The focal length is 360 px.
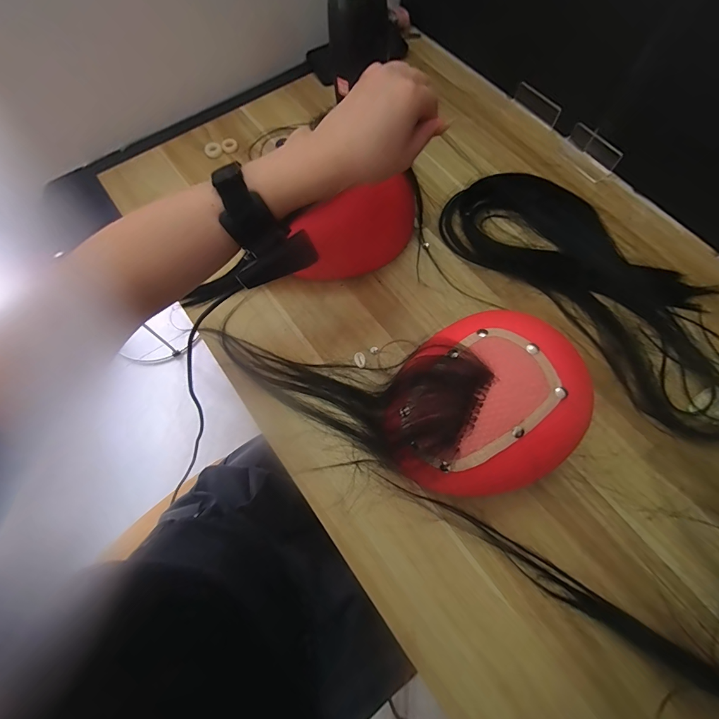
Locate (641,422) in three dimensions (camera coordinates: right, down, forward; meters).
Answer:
(0.302, 0.068, 0.389)

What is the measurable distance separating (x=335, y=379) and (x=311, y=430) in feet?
0.21

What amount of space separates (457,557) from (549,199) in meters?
0.47

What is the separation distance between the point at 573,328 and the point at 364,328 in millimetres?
250

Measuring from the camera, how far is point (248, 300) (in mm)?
452

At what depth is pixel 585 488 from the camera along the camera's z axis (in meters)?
0.37

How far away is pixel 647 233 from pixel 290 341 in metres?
0.49

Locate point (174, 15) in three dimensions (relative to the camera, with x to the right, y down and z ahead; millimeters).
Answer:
(-232, -431, 455)

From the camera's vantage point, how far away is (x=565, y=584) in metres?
0.33

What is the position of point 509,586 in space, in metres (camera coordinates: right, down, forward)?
(0.139, 0.210, 0.336)

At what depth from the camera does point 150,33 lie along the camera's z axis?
45.1 cm

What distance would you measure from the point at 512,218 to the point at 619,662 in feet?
1.60

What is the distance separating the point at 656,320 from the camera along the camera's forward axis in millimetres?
438

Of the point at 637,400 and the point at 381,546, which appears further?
the point at 637,400

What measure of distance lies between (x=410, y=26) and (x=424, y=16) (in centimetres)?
3.3

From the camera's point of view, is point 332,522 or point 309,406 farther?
point 309,406

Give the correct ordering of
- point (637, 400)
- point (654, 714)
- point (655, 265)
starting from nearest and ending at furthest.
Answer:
point (654, 714), point (637, 400), point (655, 265)

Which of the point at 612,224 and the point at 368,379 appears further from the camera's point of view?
the point at 612,224

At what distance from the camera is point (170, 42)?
488 mm

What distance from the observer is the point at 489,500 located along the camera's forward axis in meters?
0.36

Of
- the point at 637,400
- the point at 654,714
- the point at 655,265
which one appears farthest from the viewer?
the point at 655,265

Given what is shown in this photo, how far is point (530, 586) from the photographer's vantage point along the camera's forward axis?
13.24 inches

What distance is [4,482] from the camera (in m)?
0.96
